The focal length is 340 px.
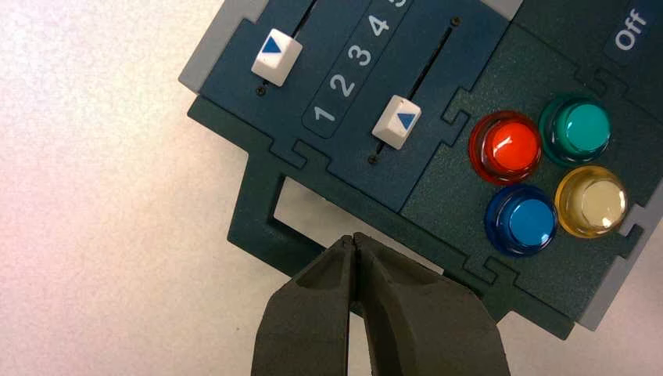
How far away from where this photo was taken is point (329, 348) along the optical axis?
69 millimetres

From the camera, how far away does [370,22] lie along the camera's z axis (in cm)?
15.2

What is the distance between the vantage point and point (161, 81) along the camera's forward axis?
0.234 m

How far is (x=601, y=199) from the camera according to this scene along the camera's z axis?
0.501ft

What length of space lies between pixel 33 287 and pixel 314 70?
24.9 centimetres

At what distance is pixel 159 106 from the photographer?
235mm

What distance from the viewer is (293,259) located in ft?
0.502

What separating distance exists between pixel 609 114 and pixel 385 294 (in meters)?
0.153

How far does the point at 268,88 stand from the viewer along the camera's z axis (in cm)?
15.0

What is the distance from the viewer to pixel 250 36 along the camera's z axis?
5.86 inches

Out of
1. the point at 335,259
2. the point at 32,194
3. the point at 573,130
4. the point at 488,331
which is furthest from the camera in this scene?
the point at 32,194

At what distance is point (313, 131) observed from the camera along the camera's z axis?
152 mm

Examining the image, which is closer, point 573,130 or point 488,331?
point 488,331

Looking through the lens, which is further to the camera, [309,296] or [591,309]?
[591,309]

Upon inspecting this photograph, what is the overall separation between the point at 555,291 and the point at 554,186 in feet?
0.165

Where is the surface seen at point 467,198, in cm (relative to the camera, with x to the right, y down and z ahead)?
(6.4, 0.4, 15.7)

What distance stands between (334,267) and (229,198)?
0.508 ft

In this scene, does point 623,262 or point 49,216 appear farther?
point 49,216

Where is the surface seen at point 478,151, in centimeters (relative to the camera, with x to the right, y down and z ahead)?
(6.7, -1.7, 15.4)

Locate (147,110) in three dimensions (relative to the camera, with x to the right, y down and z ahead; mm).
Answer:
(-127, -55, 235)

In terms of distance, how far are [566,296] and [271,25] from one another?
0.615ft

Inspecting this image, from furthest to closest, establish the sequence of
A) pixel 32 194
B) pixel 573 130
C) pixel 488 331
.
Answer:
pixel 32 194
pixel 573 130
pixel 488 331
